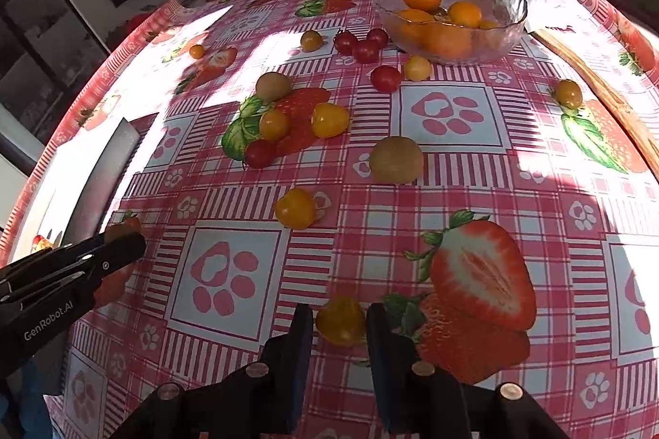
How wide do my fingers need to spread to hold the yellow cherry tomato at x=295, y=209? In meters, please. Just the number. 0.021
